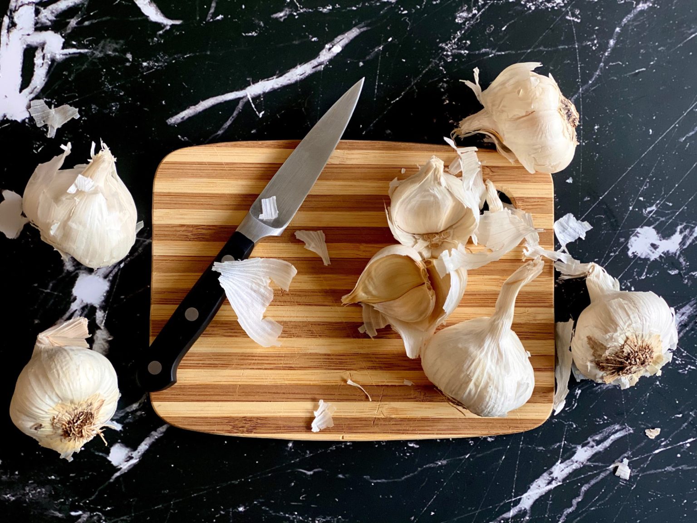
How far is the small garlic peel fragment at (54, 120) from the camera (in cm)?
37.5
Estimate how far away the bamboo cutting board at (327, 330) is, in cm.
37.3
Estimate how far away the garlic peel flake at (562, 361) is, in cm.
38.4
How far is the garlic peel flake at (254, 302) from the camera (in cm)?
36.4
